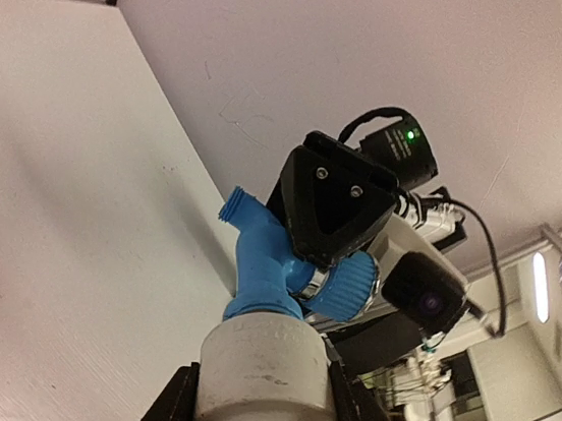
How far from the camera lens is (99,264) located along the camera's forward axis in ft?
1.372

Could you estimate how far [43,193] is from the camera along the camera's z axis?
367 mm

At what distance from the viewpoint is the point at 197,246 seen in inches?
25.69

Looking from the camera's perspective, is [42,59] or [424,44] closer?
[42,59]

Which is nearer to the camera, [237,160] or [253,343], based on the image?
[253,343]

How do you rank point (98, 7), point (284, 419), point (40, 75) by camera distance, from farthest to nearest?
point (98, 7), point (40, 75), point (284, 419)

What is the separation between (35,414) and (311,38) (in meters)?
0.791

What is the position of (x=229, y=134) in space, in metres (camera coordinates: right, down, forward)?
(-0.121, -0.178, 0.796)

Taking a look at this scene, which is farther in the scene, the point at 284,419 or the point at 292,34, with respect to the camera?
the point at 292,34

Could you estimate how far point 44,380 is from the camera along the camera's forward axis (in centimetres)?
27.6

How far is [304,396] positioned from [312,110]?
72.8cm

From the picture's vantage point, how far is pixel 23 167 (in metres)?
0.348

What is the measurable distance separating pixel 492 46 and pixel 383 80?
0.904ft

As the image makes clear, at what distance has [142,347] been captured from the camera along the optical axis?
0.428 m

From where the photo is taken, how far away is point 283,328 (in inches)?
3.54

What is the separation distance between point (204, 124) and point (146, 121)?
178 millimetres

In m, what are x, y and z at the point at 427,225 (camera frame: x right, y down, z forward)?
(0.201, 0.021, 0.449)

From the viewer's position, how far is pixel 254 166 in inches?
32.25

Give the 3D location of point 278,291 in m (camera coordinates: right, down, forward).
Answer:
(-0.001, 0.027, 0.112)

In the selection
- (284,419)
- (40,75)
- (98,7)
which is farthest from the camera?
(98,7)

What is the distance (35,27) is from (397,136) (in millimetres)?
571

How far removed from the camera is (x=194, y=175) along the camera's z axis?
748mm

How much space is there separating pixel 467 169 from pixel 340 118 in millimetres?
328
